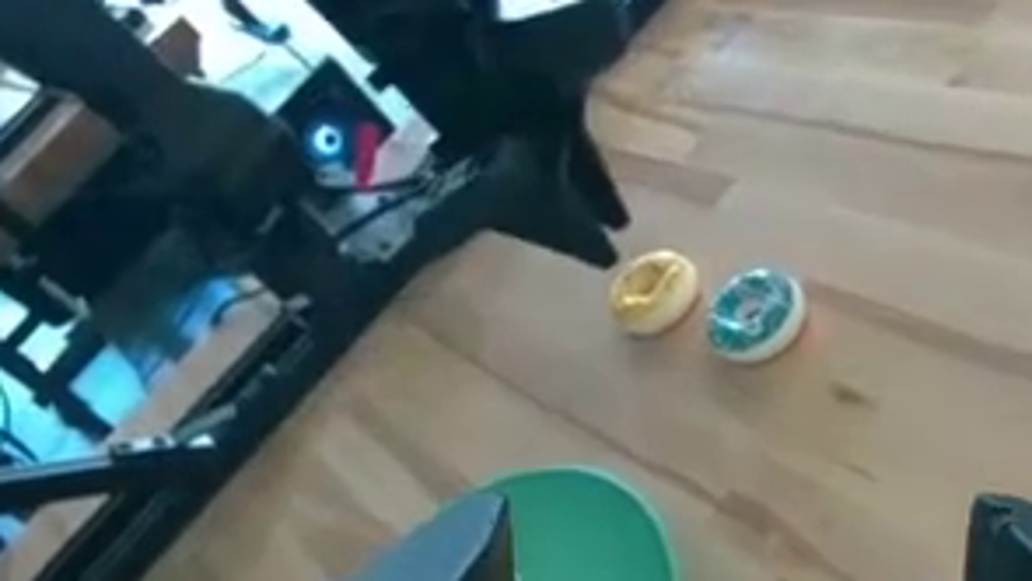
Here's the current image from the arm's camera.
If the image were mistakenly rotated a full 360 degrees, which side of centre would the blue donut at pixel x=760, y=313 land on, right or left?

right

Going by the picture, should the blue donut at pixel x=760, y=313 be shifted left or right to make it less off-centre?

left

